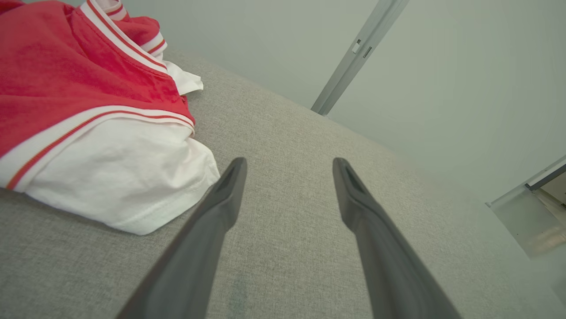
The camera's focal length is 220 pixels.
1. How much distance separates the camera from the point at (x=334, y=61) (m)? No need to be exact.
About 0.66 m.
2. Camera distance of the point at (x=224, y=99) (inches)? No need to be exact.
Roughly 12 in.
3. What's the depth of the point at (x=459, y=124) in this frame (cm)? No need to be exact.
Close to 78 cm.
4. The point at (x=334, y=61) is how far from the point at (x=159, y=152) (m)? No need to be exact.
About 0.64 m apart.
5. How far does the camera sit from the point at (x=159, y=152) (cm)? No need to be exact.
I'd estimate 14 cm.
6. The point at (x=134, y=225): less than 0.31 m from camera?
yes
